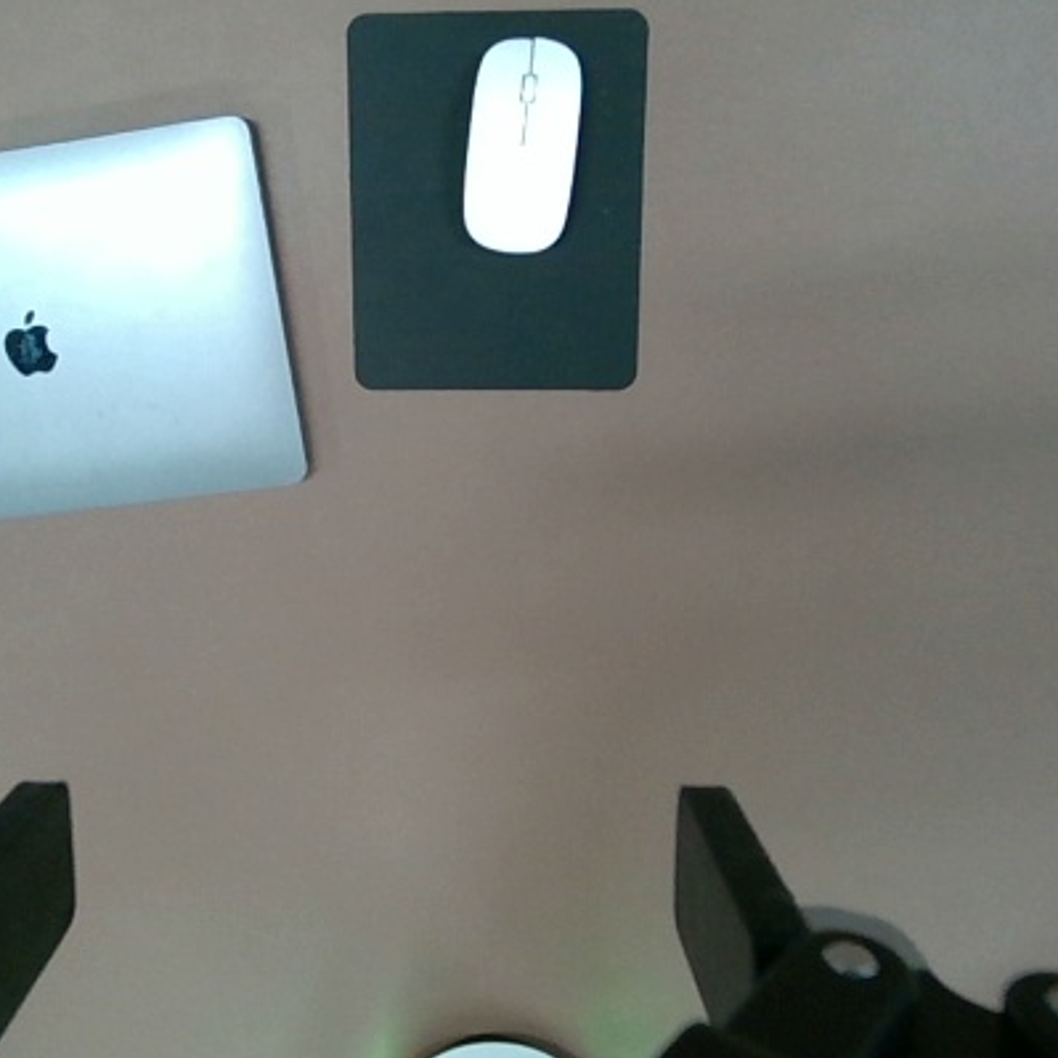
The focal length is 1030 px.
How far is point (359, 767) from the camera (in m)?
0.663
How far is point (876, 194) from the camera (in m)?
0.567
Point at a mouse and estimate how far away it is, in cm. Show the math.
Pixel: (526, 102)
Opposite edges: (511, 254), (534, 37)
Size in the image = √((534 - 511)² + (254 - 37)²) = 218 px
True size ≈ 11.4 cm
Distance from the camera = focal length · true size / size in the image = 1030 · 11.4 / 218 = 53.9 cm
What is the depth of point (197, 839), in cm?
68.1
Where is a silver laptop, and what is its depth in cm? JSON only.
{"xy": [33, 332], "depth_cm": 59.9}
